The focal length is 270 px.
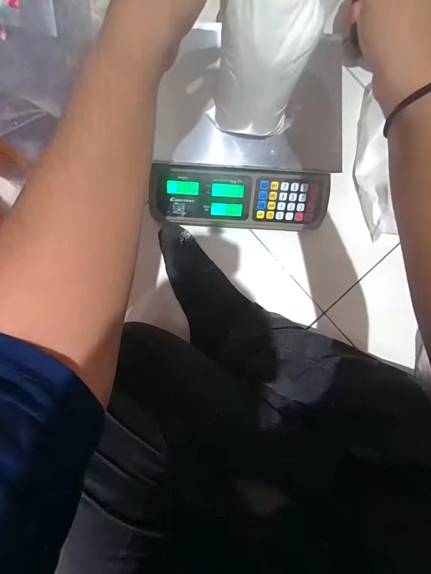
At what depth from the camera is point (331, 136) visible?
17.45 inches

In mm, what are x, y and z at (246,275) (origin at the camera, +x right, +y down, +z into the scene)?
(62, -24, 534)

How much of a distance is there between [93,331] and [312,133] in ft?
1.52

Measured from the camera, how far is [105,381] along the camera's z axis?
0.766 ft

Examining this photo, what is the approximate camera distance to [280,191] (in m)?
0.47

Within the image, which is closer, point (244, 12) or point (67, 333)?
point (67, 333)

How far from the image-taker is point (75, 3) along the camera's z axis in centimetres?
20.5

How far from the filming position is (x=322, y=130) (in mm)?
445

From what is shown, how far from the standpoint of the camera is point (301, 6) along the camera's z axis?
0.26 m

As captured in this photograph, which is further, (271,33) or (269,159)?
(269,159)

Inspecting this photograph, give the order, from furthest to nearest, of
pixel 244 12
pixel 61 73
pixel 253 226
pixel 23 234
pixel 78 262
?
1. pixel 253 226
2. pixel 244 12
3. pixel 61 73
4. pixel 78 262
5. pixel 23 234

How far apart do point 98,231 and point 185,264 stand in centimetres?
25.1

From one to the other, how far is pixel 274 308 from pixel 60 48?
468 millimetres

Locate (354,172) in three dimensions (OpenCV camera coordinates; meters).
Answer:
(0.286, -0.238, 0.550)

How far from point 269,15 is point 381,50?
4.80 inches

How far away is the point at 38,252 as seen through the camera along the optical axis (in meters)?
0.18

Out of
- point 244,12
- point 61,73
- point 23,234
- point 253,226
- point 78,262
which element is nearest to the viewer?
point 23,234

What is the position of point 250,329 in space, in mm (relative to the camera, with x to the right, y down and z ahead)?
(60, 72, 455)

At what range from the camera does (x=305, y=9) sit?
26.6 centimetres

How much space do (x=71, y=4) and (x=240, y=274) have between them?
411 mm

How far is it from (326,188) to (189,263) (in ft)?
0.90

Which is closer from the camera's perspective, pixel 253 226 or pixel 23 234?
pixel 23 234

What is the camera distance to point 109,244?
0.707 feet
